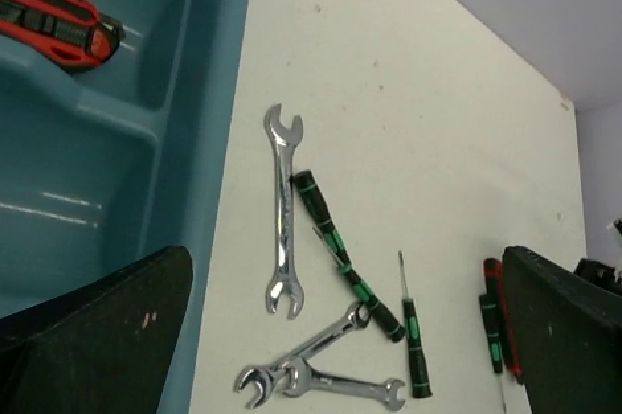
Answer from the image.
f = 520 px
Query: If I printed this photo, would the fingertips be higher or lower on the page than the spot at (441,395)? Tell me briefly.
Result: The fingertips are higher in the photo.
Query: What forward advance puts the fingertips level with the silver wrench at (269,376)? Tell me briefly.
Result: 6.3 cm along the approach axis.
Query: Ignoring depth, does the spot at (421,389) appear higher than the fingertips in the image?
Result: No.
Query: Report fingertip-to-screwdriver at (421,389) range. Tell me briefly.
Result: roughly 39.7 cm
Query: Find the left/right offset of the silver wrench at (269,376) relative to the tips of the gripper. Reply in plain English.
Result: 6.7 cm left to line up with the silver wrench at (269,376).
